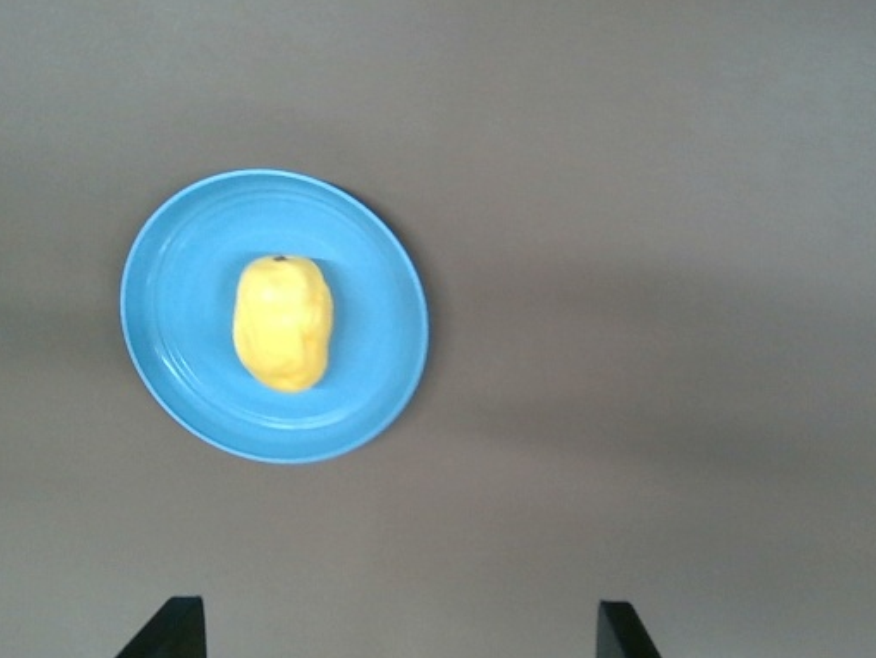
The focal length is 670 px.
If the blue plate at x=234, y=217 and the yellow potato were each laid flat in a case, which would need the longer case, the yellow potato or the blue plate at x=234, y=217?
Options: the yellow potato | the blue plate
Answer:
the blue plate
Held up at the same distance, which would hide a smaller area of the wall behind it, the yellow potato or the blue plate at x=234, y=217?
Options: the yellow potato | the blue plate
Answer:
the yellow potato
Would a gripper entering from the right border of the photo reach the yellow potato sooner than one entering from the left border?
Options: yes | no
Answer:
no
